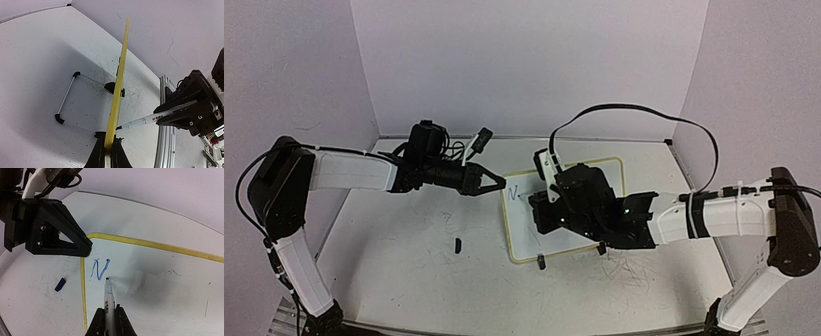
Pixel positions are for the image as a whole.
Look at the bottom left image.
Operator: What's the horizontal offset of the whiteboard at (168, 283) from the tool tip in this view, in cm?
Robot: right by 6.3 centimetres
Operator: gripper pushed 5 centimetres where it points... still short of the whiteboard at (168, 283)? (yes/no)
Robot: no
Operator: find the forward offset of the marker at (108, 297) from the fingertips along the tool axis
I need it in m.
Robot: 0.015 metres
